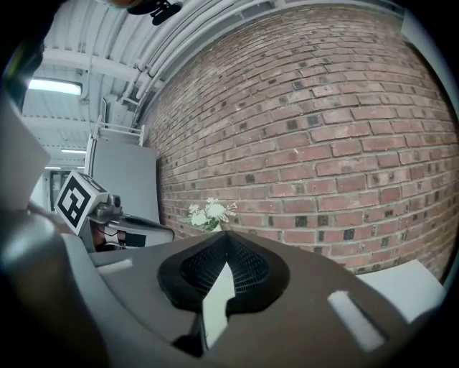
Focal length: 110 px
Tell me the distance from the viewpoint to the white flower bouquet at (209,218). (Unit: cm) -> 41.6 cm
